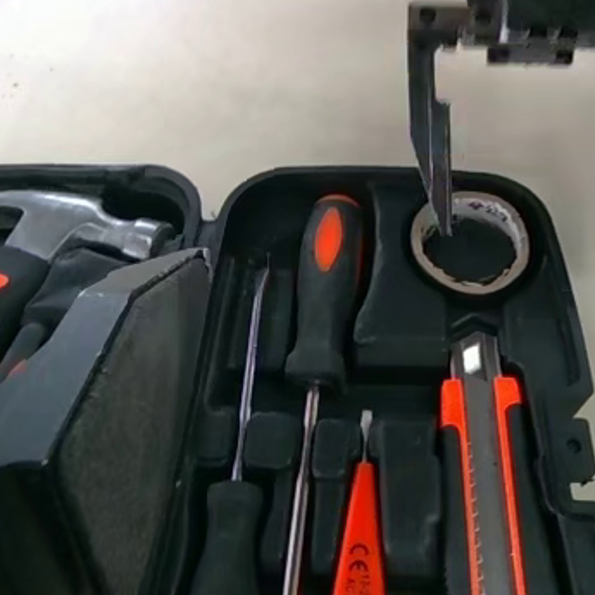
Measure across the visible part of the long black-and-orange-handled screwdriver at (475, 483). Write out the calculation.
True size ≈ 2.1 cm
Endpoints: (447, 485), (514, 482)
Size in the image = √((514 - 447)² + (485 - 482)²) = 67 px
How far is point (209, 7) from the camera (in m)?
0.400
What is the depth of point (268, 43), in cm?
37.6
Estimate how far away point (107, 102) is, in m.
0.351
